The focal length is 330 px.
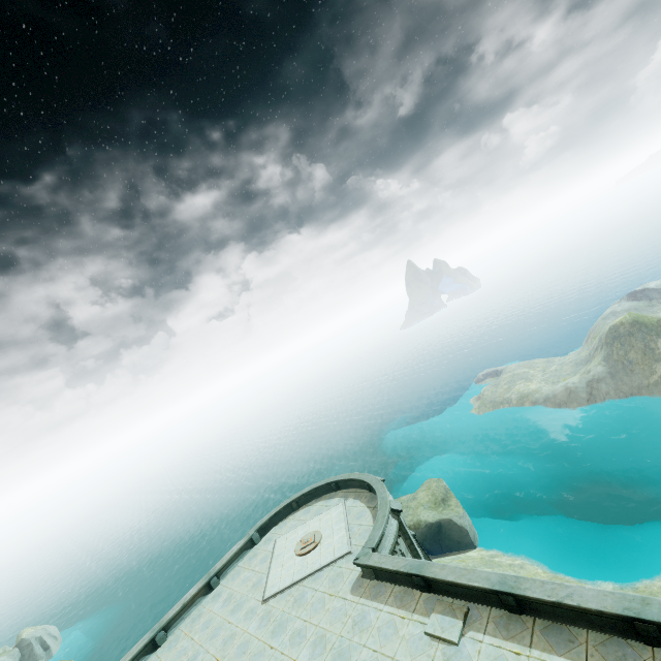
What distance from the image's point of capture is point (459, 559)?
25578 millimetres

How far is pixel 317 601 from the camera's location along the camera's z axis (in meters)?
16.4

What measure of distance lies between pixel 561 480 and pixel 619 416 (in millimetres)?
9516

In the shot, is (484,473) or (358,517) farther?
(484,473)

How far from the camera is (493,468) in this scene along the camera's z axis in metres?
38.9

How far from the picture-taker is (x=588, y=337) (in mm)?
50719

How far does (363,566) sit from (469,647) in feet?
19.1

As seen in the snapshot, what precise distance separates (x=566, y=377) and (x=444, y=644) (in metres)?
44.0

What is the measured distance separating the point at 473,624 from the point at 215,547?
67.6 metres

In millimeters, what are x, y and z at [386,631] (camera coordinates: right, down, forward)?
(2237, 11963, 13133)

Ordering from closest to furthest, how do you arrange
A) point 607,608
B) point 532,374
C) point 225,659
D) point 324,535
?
point 607,608 → point 225,659 → point 324,535 → point 532,374

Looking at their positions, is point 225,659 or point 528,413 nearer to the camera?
point 225,659

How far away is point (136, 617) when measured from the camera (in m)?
56.0

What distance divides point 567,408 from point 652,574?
73.3 feet

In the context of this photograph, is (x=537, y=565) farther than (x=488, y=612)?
Yes

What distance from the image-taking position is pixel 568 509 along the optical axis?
3256cm

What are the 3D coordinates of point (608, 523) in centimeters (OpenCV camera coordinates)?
(2525, 1748, 2998)

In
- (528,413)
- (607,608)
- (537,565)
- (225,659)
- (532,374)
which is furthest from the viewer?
(532,374)

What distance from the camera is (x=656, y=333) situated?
116 ft

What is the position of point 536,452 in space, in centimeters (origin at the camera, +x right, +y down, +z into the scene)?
(2459, 1460, 3944)

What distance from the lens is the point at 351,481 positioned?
25328 millimetres

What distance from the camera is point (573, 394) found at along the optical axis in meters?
39.5

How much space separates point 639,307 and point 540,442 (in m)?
25.6
